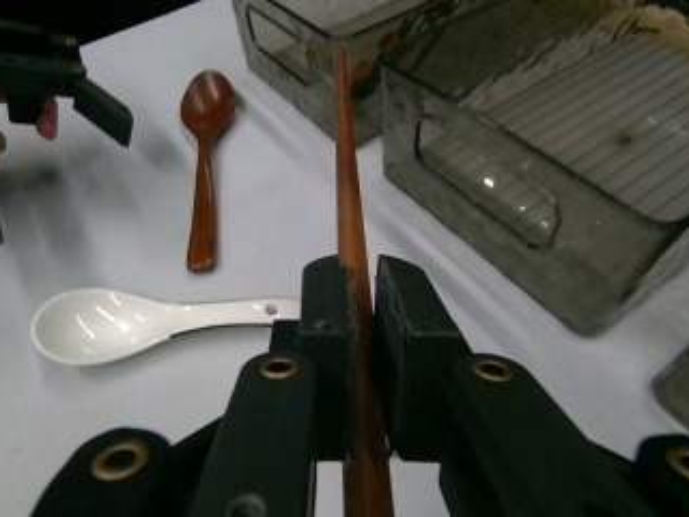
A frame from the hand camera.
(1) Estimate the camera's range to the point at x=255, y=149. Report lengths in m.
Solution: roughly 0.320 meters
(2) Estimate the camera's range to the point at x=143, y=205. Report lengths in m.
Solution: roughly 0.295 meters
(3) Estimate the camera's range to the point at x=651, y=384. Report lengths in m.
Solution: roughly 0.200 meters
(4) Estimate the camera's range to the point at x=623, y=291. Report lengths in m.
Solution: roughly 0.186 meters
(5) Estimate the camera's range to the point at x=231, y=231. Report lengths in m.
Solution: roughly 0.274 meters
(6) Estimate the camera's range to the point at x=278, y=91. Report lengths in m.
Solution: roughly 0.353 meters
